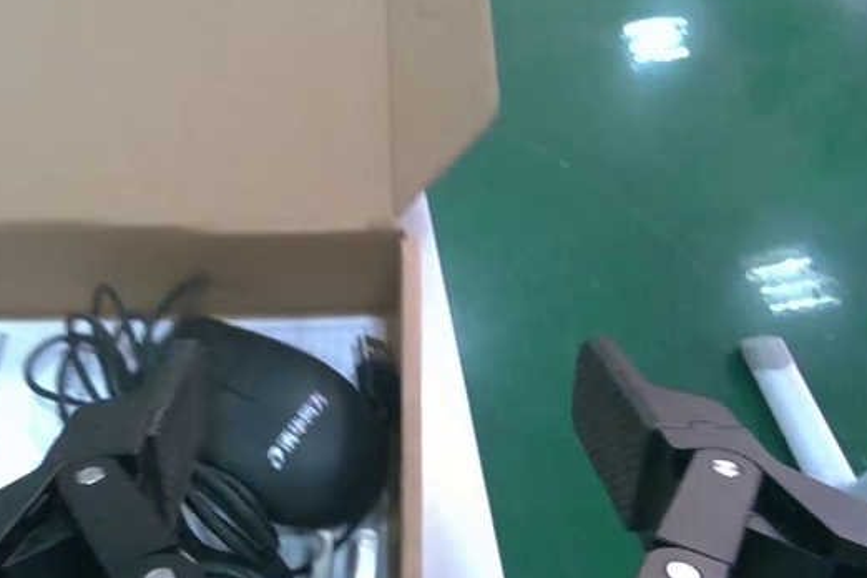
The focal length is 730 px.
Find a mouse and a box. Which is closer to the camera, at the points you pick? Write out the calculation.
Mouse: pixel (296, 431), depth ≈ 23.9 cm
Box: pixel (45, 112), depth ≈ 28.2 cm
Depths: 23.9 < 28.2
Closer: mouse
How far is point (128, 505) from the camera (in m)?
0.100
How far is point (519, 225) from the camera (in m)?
1.118
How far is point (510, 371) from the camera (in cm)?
100.5
